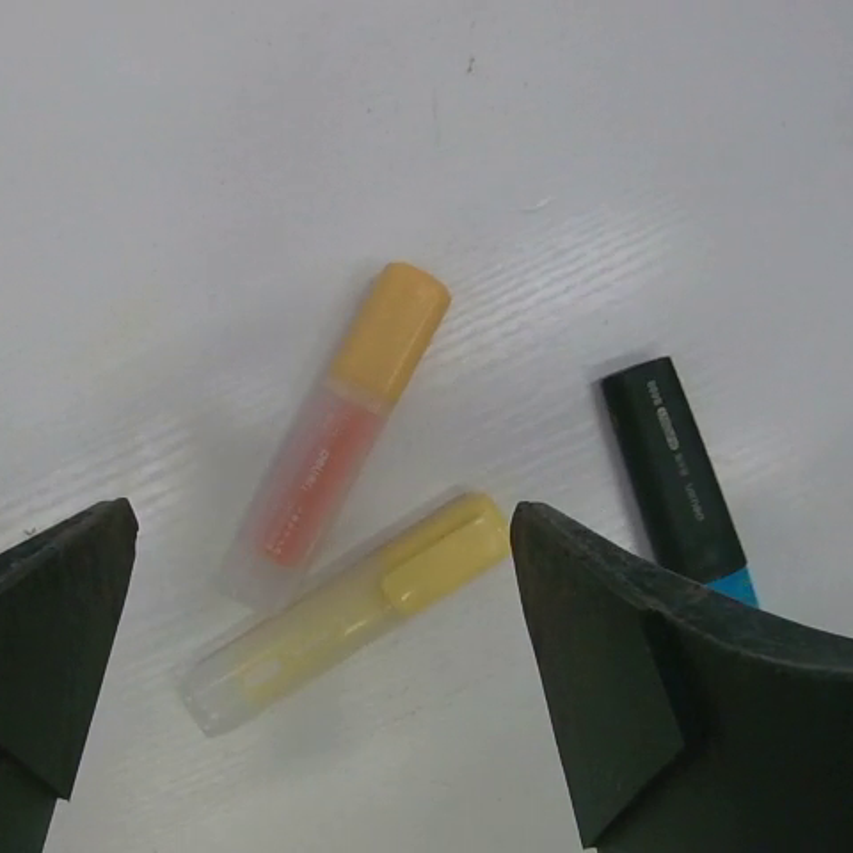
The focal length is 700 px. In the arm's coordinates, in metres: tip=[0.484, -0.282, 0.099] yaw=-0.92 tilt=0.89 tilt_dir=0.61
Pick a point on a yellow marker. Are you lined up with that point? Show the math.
Yellow marker: at (457, 542)
Going straight down, the gripper lands at: (322, 490)
Gap right in the picture ≈ 0.042 m
Gap up in the picture ≈ -0.018 m
Picture right, in the arm's axes = (cos(yaw), sin(yaw)) = (cos(-0.92), sin(-0.92)) = (0.606, -0.796)
Picture up, in the arm's axes = (-sin(yaw), cos(yaw)) = (0.796, 0.606)
Move = gap right × picture right + gap up × picture up = 0.042 × (0.606, -0.796) + (-0.018) × (0.796, 0.606) = (0.011, -0.044) m
Goal = tip + move = (0.484, -0.282) + (0.011, -0.044) = (0.495, -0.326) m
Distance to move = √(0.011² + (-0.044)²) = 0.045 m
Lined up (within 0.02 m)? 0.045 ≥ 0.02, so no
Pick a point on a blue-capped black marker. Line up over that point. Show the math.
Blue-capped black marker: at (686, 516)
Going straight down, the gripper lands at: (322, 490)
Gap right in the picture ≈ 0.116 m
Gap up in the picture ≈ -0.011 m
Picture right, in the arm's axes = (cos(yaw), sin(yaw)) = (cos(-0.92), sin(-0.92)) = (0.606, -0.796)
Picture up, in the arm's axes = (-sin(yaw), cos(yaw)) = (0.796, 0.606)
Move = gap right × picture right + gap up × picture up = 0.116 × (0.606, -0.796) + (-0.011) × (0.796, 0.606) = (0.062, -0.099) m
Goal = tip + move = (0.484, -0.282) + (0.062, -0.099) = (0.546, -0.381) m
Distance to move = √(0.062² + (-0.099)²) = 0.117 m
Lined up before the move (within 0.02 m)? 0.117 ≥ 0.02, so no
